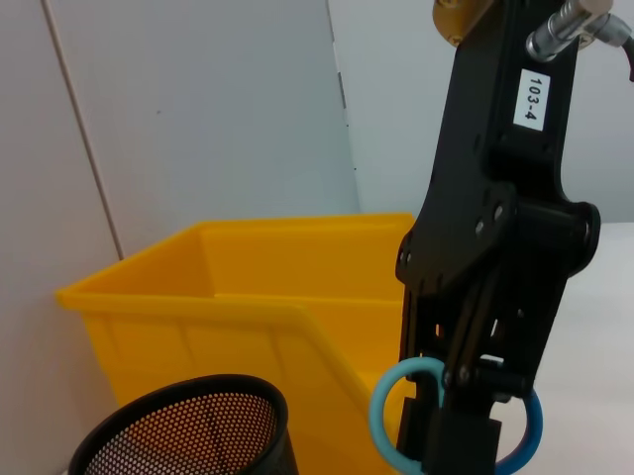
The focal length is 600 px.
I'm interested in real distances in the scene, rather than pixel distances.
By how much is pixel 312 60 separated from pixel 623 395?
1.614 ft

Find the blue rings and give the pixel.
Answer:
(376, 421)

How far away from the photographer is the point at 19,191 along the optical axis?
38.4 cm

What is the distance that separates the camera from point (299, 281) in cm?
44.2

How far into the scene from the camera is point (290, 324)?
11.44 inches

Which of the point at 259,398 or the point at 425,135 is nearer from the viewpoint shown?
the point at 259,398

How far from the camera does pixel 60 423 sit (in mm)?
406

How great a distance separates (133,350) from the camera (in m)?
0.368

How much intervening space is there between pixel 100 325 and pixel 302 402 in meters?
0.144

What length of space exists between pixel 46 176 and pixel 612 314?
419 mm

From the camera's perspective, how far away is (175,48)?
50.8 centimetres

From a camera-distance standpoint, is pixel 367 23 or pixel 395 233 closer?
pixel 395 233

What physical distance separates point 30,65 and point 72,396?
221 mm

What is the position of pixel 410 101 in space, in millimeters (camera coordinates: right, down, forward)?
(124, -171, 749)

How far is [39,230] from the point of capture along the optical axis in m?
0.395

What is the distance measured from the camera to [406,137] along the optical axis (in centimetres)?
76.5

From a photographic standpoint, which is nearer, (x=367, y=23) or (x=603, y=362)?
(x=603, y=362)

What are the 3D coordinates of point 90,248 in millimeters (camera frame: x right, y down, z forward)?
(-155, 7, 428)

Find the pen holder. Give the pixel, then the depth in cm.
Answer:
[189, 427], 27.2 cm
